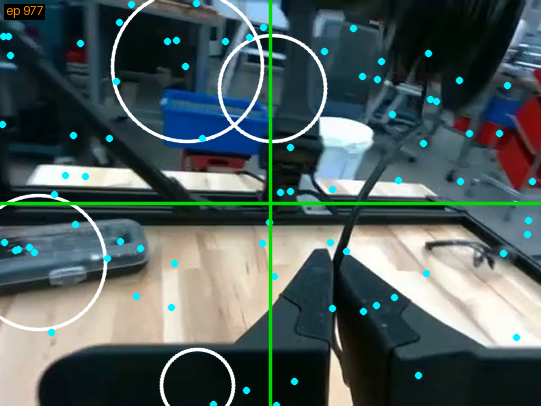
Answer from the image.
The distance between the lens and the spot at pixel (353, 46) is 2.7m.
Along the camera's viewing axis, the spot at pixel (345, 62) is 2.8m out.
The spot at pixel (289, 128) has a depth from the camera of 0.5m.
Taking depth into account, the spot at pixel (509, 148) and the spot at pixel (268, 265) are 3.1m apart.
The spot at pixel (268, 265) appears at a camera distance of 0.5m.
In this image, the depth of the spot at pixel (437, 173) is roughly 3.4m.
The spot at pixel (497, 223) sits 2.6m from the camera.
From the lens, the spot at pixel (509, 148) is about 2.8m away.
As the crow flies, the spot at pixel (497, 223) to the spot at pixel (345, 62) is 1.7m.
